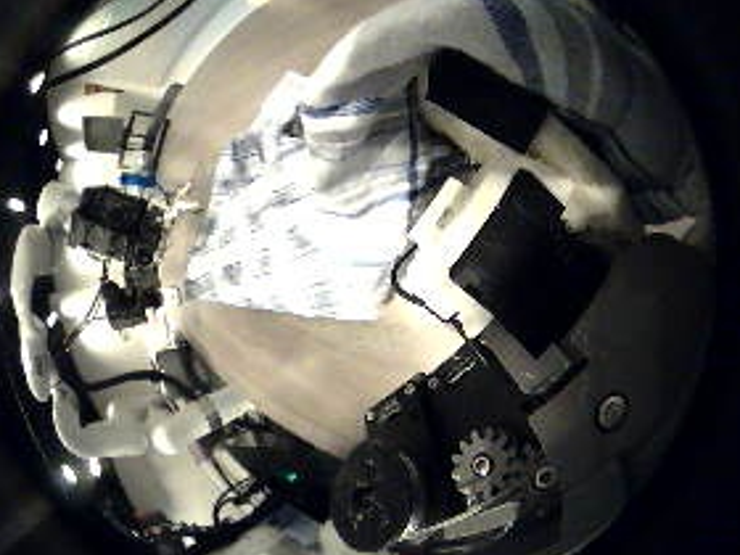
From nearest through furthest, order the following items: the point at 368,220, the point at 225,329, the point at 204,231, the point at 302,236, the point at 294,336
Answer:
the point at 368,220 → the point at 302,236 → the point at 294,336 → the point at 204,231 → the point at 225,329

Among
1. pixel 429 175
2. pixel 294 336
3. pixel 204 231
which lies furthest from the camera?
pixel 204 231

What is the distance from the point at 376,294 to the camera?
180 mm

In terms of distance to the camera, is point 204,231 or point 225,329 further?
point 225,329

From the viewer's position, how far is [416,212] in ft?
0.52

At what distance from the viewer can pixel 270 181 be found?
0.21m

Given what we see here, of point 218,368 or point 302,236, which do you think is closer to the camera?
point 302,236

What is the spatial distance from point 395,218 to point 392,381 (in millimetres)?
163

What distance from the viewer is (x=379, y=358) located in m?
0.20

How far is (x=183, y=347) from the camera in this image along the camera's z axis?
122.7 centimetres

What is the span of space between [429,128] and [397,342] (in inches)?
7.82

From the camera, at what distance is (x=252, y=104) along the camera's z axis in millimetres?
238

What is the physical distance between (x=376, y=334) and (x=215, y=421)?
54.8cm

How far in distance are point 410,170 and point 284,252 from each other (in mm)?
161

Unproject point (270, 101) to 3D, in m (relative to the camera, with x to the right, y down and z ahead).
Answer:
(-0.143, -0.262, 0.207)

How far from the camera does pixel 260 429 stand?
0.50 meters

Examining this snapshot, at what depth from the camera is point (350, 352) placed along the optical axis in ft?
0.70

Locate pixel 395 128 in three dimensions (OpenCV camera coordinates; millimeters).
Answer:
(23, -119, 135)

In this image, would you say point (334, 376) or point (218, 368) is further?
point (218, 368)

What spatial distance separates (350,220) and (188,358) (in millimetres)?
2092

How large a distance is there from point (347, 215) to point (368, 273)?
2.24 inches

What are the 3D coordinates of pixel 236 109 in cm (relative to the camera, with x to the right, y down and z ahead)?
(-26.2, -33.5, 26.1)

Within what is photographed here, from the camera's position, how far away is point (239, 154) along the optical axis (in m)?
0.23
